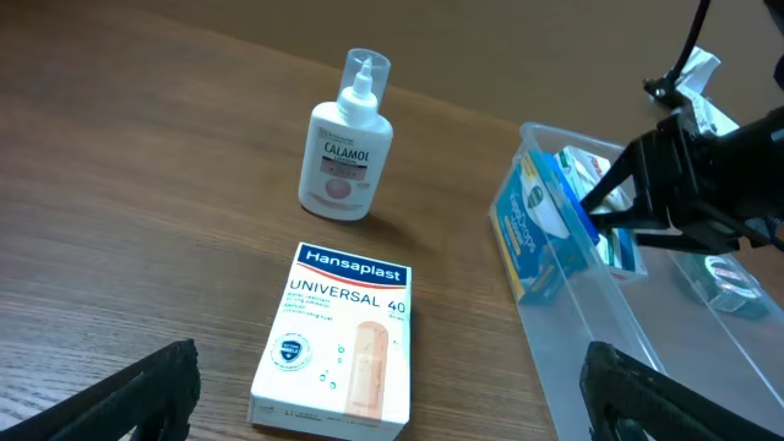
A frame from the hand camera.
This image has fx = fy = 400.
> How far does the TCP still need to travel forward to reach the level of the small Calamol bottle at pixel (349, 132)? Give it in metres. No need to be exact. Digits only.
0.21
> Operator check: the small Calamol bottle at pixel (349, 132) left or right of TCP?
left
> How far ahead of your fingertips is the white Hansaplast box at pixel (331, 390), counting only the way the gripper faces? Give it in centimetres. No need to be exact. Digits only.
7
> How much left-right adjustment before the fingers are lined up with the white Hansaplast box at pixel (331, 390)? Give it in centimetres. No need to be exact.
left 3
